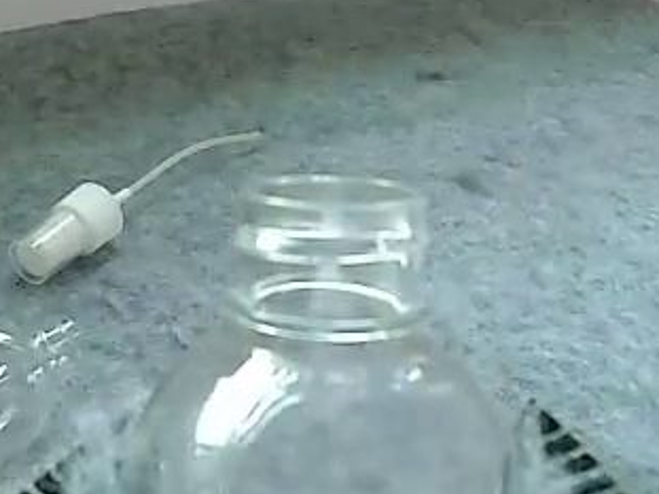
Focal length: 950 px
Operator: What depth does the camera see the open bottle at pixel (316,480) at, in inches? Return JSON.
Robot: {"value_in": 4.3}
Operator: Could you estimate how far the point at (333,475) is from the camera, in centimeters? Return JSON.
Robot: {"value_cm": 11.0}
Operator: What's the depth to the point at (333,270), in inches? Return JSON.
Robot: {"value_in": 4.8}
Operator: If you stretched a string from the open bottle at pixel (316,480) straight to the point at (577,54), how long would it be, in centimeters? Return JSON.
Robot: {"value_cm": 52.0}
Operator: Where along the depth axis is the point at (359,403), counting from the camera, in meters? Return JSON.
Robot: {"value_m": 0.114}
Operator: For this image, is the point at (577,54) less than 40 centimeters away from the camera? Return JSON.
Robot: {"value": false}
